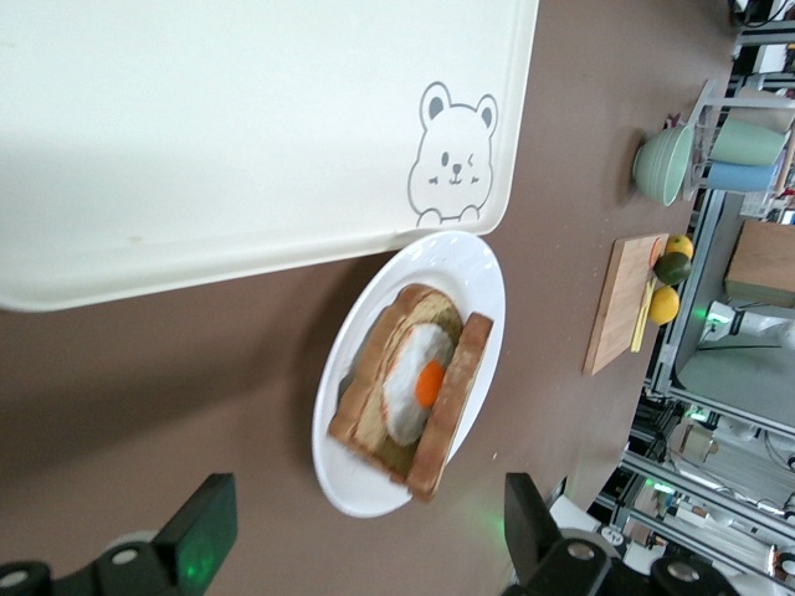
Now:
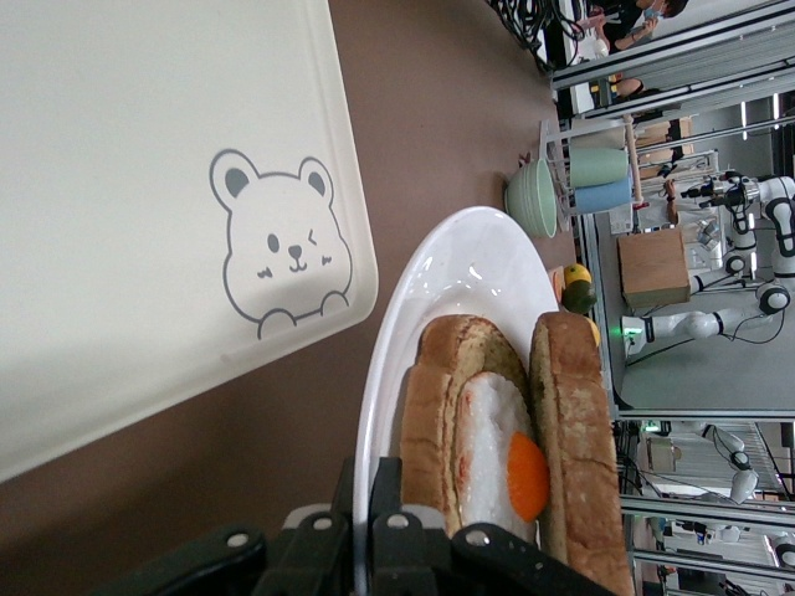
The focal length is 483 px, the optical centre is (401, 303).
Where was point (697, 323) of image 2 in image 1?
[791, 333]
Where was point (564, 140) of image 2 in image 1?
[724, 108]
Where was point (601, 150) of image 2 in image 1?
[759, 129]
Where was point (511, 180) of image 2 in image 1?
[649, 139]
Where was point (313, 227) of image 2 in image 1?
[474, 152]
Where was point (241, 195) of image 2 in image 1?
[436, 118]
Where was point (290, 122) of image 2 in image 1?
[483, 63]
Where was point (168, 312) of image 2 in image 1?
[374, 193]
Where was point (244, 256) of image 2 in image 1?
[424, 164]
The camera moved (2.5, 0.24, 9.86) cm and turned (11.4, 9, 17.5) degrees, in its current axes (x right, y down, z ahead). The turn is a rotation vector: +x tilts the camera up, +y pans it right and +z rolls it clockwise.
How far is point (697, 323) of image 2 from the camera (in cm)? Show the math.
Same point in image 1: (791, 333)
Lens distortion: small
Corrected for the turn = (791, 333) rotated by (-11.4, -9, -17.5) degrees = (688, 324)
Shift in x = 688 - 697 = -9 px, too small to triangulate
Depth by eye ≈ 220.1 cm
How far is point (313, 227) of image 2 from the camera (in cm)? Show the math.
Same point in image 1: (474, 152)
Lens distortion: small
Corrected for the turn = (474, 152) rotated by (-11.4, -9, -17.5) degrees = (365, 249)
Shift in x = 365 - 313 = 52 px
Pixels from centre = 365 - 401 = -36 px
Depth = (focal length × move right - pixels from centre × move ahead) / shift = (483 × 2.5 - (-36) × 9.86) / 52 = (1207.5 - (-354.96)) / 52 = 1562.46 / 52 = 30.0 cm
